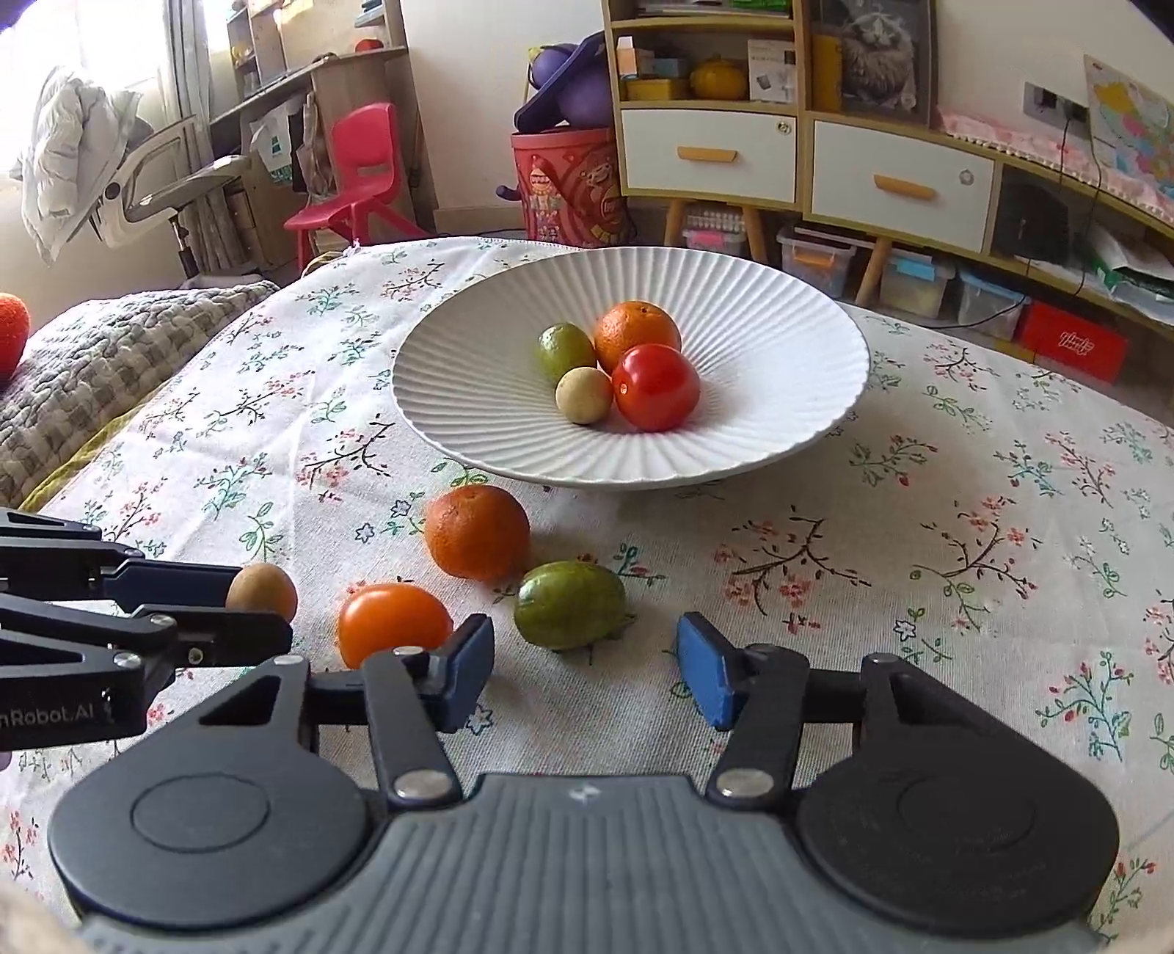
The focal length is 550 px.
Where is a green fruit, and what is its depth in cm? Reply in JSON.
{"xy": [571, 604], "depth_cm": 15.7}
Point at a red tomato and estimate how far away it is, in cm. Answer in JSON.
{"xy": [655, 387], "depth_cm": 21.7}
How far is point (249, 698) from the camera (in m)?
0.072
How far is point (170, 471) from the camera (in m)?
0.264
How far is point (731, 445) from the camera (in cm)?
18.6
